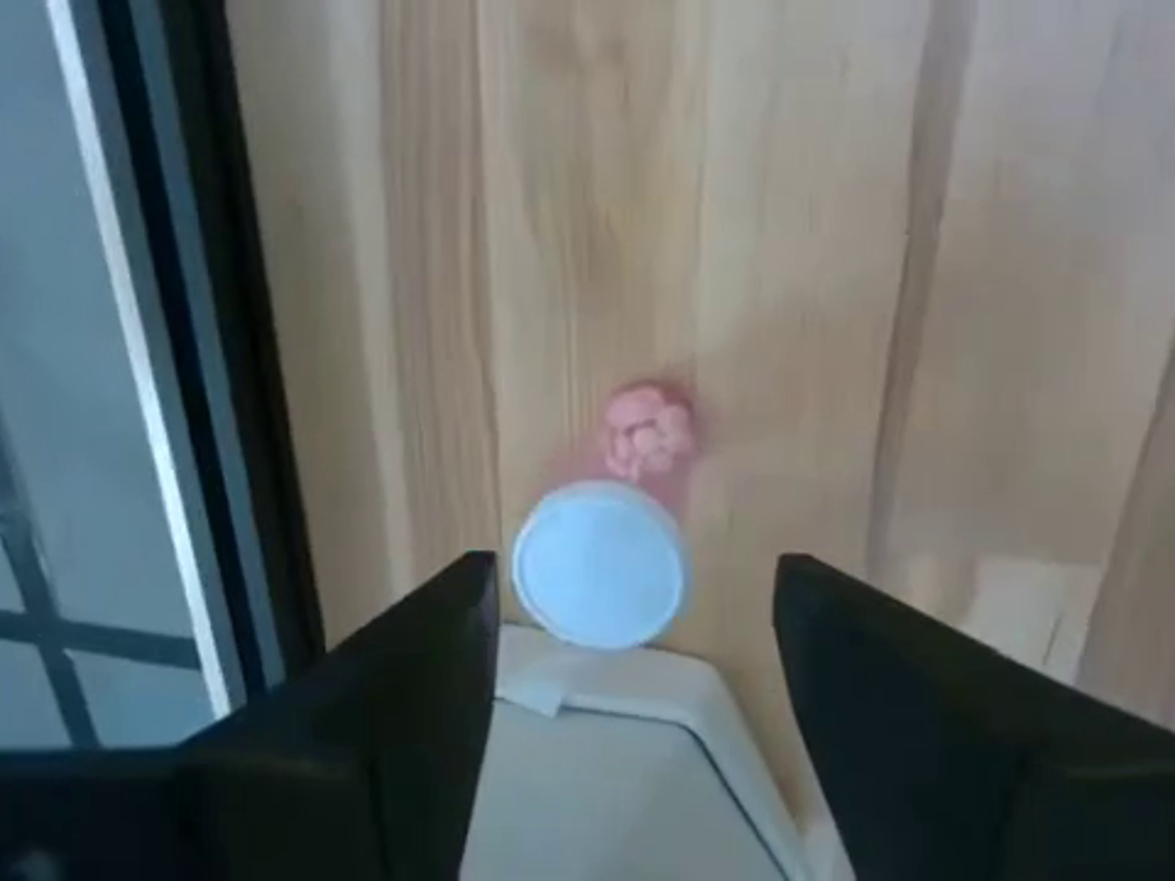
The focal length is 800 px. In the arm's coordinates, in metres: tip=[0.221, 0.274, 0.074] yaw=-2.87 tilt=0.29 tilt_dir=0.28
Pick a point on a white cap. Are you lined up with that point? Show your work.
White cap: at (600, 564)
Where the gripper would land: (640, 586)
Gap right in the picture ~ -0.005 m
Gap up in the picture ~ 0.004 m
Picture right, in the arm's axes = (cos(yaw), sin(yaw)) = (cos(-2.87), sin(-2.87)) = (-0.963, -0.268)
Picture up, in the arm's axes = (-sin(yaw), cos(yaw)) = (0.268, -0.963)
Move = gap right * picture right + gap up * picture up = -0.005 * (-0.963, -0.268) + 0.004 * (0.268, -0.963) = (0.006, -0.003) m
Target = tip + move = (0.221, 0.274) + (0.006, -0.003) = (0.227, 0.271) m
Length of the move = sqrt(0.006**2 + (-0.003)**2) = 0.007 m
Lined up (within 0.02 m)? 0.007 < 0.02, so yes
